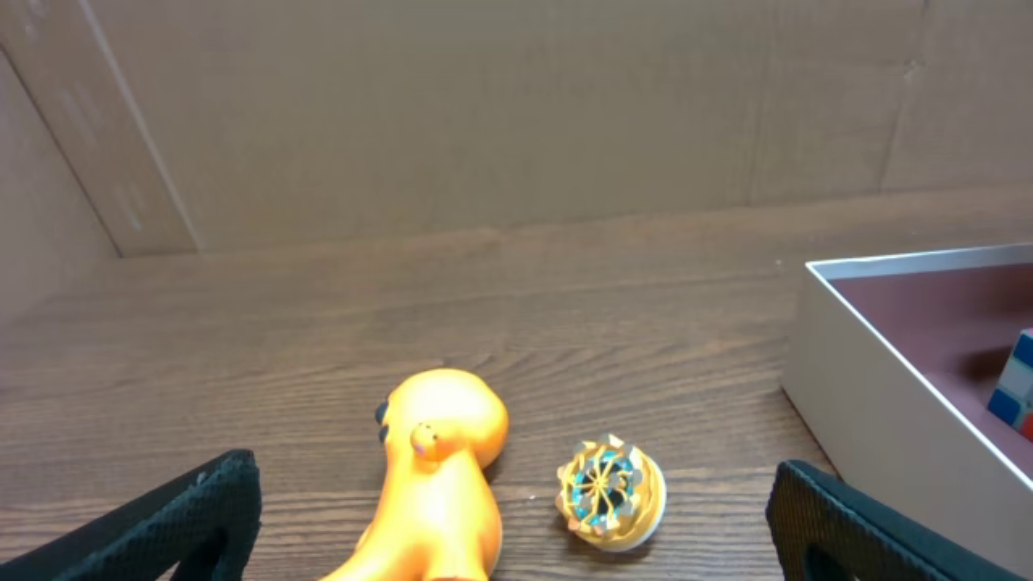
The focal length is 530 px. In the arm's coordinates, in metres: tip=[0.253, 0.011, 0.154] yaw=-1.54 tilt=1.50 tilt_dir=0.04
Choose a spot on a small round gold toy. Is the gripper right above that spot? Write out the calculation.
Small round gold toy: at (610, 499)
Where the gripper would land: below the image
Gap right in the image ≈ 0.032 m
Gap up in the image ≈ 0.099 m
Image right, in the arm's axes = (cos(yaw), sin(yaw)) = (cos(-1.54), sin(-1.54)) = (0.031, -1.000)
Image up, in the arm's axes = (-sin(yaw), cos(yaw)) = (1.000, 0.031)
Move = gap right × image right + gap up × image up = 0.032 × (0.031, -1.000) + 0.099 × (1.000, 0.031) = (0.100, -0.029) m
New position = tip + move = (0.253, 0.011) + (0.100, -0.029) = (0.353, -0.018) m
Length of the move = √(0.100² + (-0.029)²) = 0.104 m
Lined up (within 0.02 m)? 0.104 ≥ 0.02, so no
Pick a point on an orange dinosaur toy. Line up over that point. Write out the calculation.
Orange dinosaur toy: at (431, 538)
Where the gripper would land: below the image
Gap right in the image ≈ -0.042 m
Gap up in the image ≈ 0.062 m
Image right, in the arm's axes = (cos(yaw), sin(yaw)) = (cos(-1.54), sin(-1.54)) = (0.031, -1.000)
Image up, in the arm's axes = (-sin(yaw), cos(yaw)) = (1.000, 0.031)
Move = gap right × image right + gap up × image up = -0.042 × (0.031, -1.000) + 0.062 × (1.000, 0.031) = (0.061, 0.044) m
New position = tip + move = (0.253, 0.011) + (0.061, 0.044) = (0.314, 0.055) m
Length of the move = √(0.061² + 0.044²) = 0.075 m
Lined up already (within 0.02 m)? 0.075 ≥ 0.02, so no
